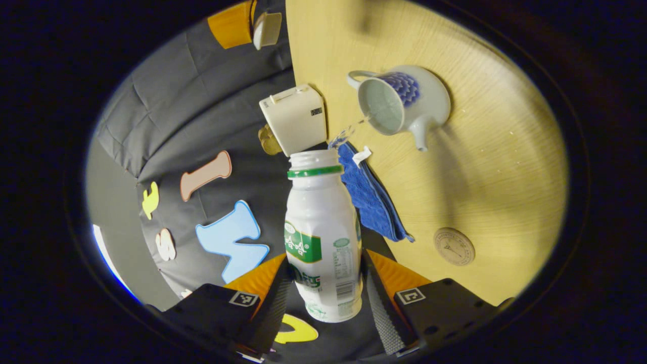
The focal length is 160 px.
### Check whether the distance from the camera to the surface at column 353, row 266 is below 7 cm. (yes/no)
No

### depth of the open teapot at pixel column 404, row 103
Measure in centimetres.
Around 10.5 cm

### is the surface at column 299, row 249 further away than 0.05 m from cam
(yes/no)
Yes

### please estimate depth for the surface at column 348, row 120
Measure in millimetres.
Around 341 mm

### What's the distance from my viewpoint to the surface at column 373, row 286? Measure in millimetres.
Around 80 mm

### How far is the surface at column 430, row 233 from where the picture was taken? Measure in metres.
Around 0.263 m

